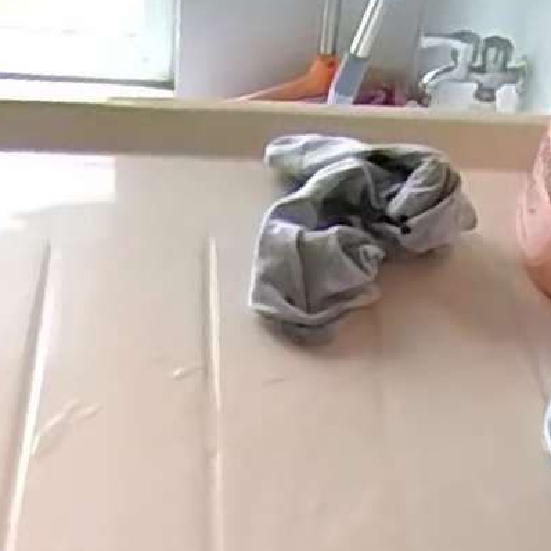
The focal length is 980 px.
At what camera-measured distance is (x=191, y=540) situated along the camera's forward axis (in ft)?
1.569

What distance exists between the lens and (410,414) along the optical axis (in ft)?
1.757

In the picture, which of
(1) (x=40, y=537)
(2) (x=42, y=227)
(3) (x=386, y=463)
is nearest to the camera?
(1) (x=40, y=537)

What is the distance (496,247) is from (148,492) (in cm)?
30.1

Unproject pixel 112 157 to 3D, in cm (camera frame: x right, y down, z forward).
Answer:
(-11.3, -8.3, 67.7)

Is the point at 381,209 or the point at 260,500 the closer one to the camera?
the point at 260,500

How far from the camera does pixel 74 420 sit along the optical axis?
0.515 meters

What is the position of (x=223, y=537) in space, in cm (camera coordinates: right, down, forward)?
(-2.5, 12.8, 48.3)

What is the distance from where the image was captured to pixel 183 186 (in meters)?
0.681

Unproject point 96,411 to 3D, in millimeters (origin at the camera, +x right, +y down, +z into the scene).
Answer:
(-94, 71, 518)

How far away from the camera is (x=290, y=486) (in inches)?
19.92

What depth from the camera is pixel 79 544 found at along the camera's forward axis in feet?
1.528

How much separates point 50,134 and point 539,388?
0.362 meters

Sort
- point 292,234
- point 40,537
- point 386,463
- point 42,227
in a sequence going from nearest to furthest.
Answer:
point 40,537
point 386,463
point 292,234
point 42,227

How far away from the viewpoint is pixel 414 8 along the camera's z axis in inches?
60.25

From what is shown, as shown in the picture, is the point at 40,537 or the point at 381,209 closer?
the point at 40,537

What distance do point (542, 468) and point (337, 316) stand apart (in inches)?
5.59

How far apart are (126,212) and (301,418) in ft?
0.702

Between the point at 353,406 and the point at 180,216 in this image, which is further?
the point at 180,216

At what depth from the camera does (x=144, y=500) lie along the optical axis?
1.596 feet

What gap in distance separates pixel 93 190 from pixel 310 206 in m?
0.161

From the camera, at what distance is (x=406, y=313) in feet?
1.927

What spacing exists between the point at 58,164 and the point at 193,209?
0.096m
